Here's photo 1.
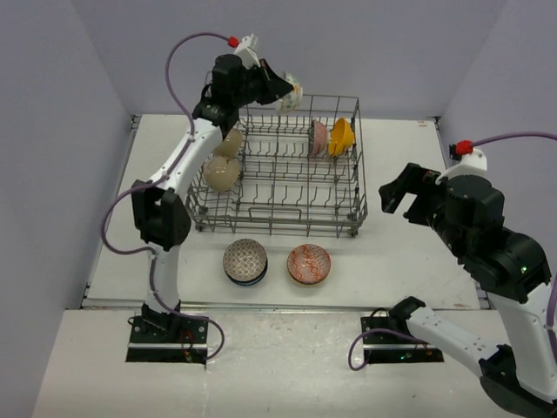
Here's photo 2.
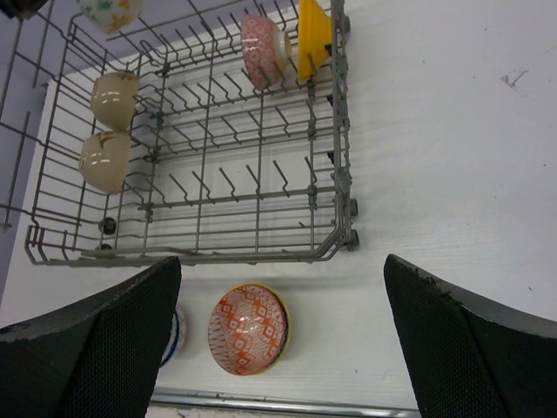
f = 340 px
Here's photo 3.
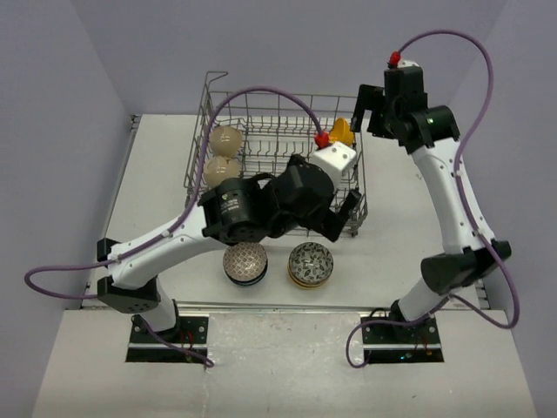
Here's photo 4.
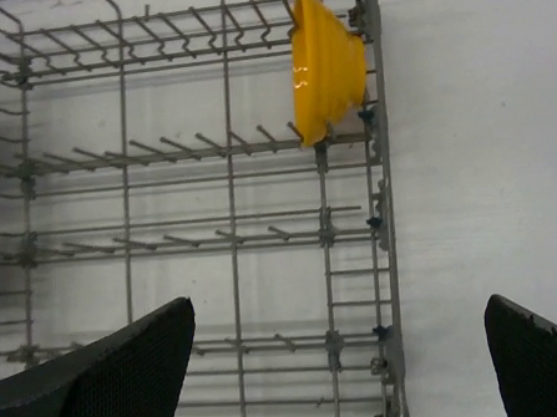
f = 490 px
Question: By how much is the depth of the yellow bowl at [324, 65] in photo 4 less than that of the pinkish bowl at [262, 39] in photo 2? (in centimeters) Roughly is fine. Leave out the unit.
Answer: 15

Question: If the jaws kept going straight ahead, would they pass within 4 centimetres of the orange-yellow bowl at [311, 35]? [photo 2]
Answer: no

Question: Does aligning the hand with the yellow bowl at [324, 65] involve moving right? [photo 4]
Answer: no

